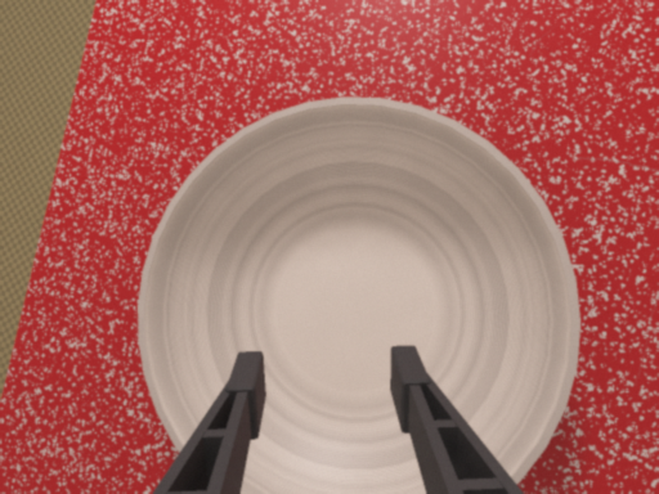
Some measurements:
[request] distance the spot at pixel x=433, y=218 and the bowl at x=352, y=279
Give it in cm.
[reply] A string stretched from the spot at pixel x=433, y=218 to the bowl at x=352, y=279 would measure 4.7 cm.
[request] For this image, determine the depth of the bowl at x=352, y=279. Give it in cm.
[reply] The bowl at x=352, y=279 has a depth from the camera of 22.7 cm.
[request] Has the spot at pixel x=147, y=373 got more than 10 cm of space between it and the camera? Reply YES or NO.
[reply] YES
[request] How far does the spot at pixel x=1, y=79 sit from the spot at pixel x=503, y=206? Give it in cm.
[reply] The distance from the spot at pixel x=503, y=206 to the spot at pixel x=1, y=79 is 165.1 cm.
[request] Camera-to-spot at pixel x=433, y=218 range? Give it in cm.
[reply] From the viewpoint of this photo, the spot at pixel x=433, y=218 is 21.7 cm away.
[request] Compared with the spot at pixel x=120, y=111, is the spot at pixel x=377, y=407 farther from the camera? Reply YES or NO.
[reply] NO
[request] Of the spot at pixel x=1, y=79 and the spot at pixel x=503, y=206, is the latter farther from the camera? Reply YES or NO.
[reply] NO
